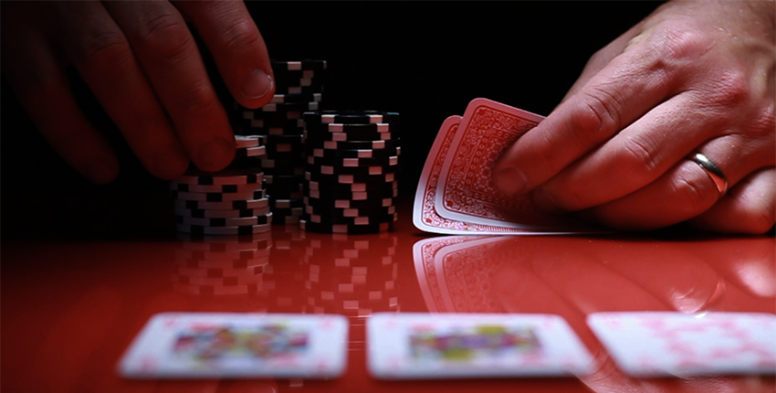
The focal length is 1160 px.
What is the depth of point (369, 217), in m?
0.61
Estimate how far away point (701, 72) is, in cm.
58.4
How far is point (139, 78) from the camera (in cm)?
55.1
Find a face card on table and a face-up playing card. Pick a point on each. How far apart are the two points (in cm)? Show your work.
Face card on table: pixel (237, 345), depth ≈ 41.2 cm
Face-up playing card: pixel (473, 345), depth ≈ 41.3 cm
Gap across the image ≈ 8.4 cm
Depth gap = 41.3 - 41.2 = 0.1 cm
Total distance = √(gap across the image² + depth gap²) = √(8.4² + 0.1²) = 8.4 cm
